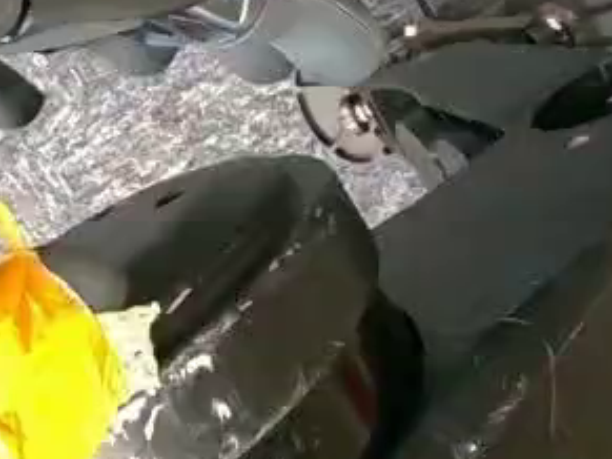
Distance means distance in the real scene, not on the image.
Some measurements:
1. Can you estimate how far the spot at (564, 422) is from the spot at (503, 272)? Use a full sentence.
The spot at (503, 272) and the spot at (564, 422) are 2.7 centimetres apart.
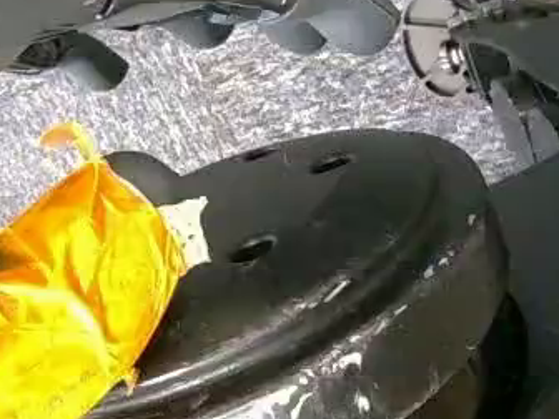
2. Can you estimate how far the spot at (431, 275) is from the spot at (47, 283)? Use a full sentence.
The spot at (47, 283) and the spot at (431, 275) are 4.9 centimetres apart.
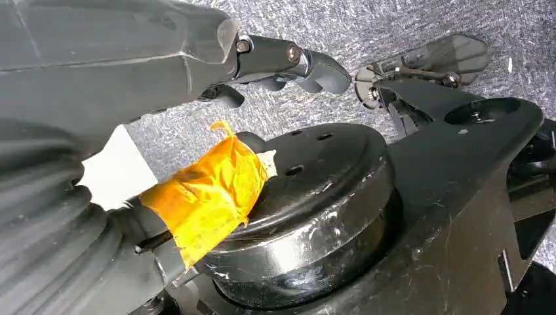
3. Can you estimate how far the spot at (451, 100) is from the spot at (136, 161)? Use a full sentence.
The spot at (136, 161) and the spot at (451, 100) are 63.4 centimetres apart.
